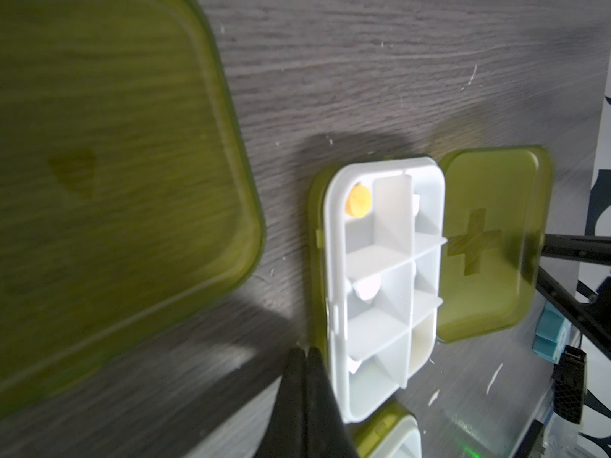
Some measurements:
Can you tell how far point <133, 333> is from the camera (m)?
approx. 0.065 metres

Point <272, 313> vs point <228, 186>: is the first one nearer the camera?
no

Depth estimate for point <154, 379>, please. In m, please.
approx. 0.072 metres

